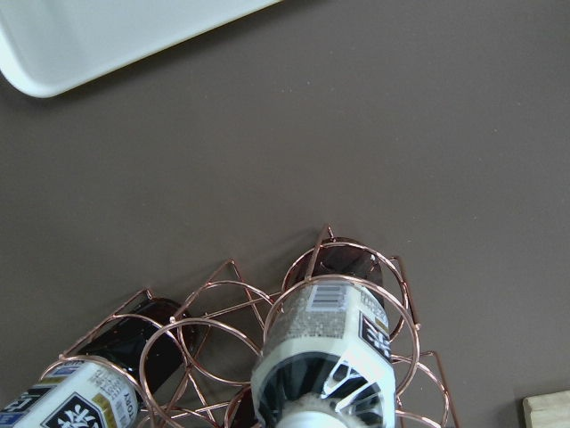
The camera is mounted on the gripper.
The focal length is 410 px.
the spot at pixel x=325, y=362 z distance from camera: 0.166m
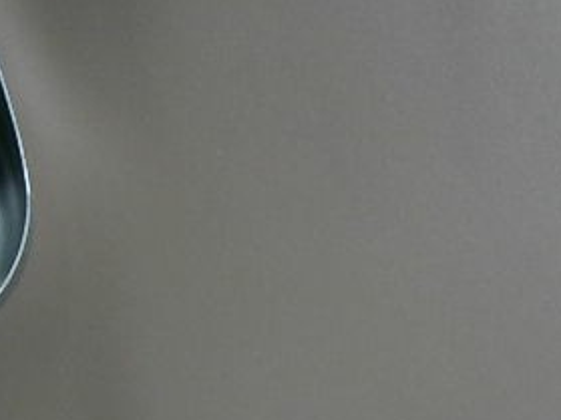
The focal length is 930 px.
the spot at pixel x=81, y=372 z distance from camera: 0.351m
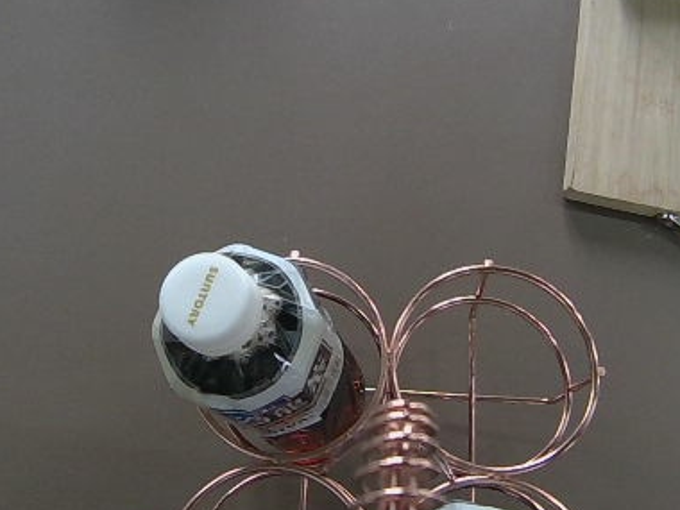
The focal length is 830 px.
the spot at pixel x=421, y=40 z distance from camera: 0.564m
